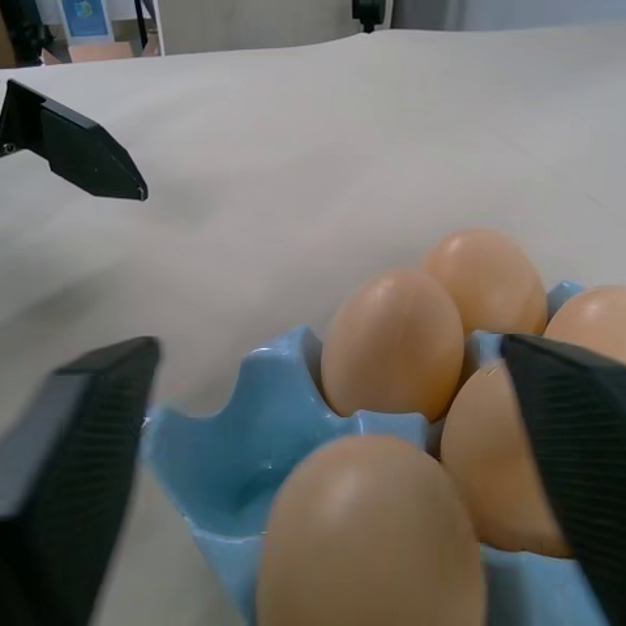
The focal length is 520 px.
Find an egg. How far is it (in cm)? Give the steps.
Location: (393, 352)
Opposite edges: (389, 412), (397, 271)
Size in the image = √((397 − 389)² + (412 − 271)²) = 141 px
True size ≈ 4.0 cm
Depth = focal length × true size ÷ size in the image = 520 × 4.0 ÷ 141 = 14.8 cm
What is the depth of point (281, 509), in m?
0.10
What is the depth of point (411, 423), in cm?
13.6
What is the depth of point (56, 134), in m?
0.21
